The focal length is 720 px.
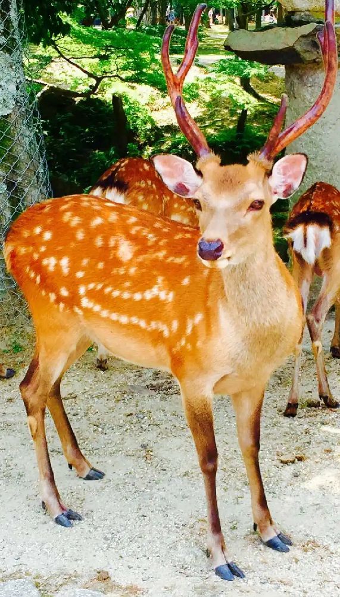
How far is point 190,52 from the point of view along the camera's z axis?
10.9 feet

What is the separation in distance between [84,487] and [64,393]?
4.18 feet

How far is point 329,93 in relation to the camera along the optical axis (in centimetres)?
302

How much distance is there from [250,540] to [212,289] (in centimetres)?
122

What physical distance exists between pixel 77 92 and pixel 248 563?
7775 millimetres

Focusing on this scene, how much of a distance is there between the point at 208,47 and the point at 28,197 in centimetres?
914

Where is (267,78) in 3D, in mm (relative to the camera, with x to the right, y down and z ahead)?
(1629, -3698, 12125)

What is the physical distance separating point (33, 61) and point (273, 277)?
6421mm

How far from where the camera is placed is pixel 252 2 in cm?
996

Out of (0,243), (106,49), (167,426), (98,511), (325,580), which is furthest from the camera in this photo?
(106,49)

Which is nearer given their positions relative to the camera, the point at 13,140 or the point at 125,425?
the point at 125,425

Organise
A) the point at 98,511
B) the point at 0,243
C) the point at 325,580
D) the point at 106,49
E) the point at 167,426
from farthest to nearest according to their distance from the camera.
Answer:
the point at 106,49 → the point at 0,243 → the point at 167,426 → the point at 98,511 → the point at 325,580

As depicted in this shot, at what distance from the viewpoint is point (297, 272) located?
16.3 feet

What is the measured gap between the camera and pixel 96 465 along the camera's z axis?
4.19 metres

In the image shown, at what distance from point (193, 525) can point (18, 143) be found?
3563 millimetres

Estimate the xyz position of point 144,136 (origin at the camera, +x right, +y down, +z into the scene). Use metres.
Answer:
(-0.35, -2.20, 9.79)

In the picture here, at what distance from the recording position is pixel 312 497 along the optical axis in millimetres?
3746

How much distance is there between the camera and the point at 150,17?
13.5m

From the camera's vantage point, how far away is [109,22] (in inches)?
338

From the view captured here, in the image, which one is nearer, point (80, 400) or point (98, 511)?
point (98, 511)

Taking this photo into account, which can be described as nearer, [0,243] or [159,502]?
[159,502]

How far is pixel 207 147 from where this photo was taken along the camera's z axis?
312 centimetres

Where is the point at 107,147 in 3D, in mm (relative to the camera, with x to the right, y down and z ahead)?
(-808, -1947, 9336)
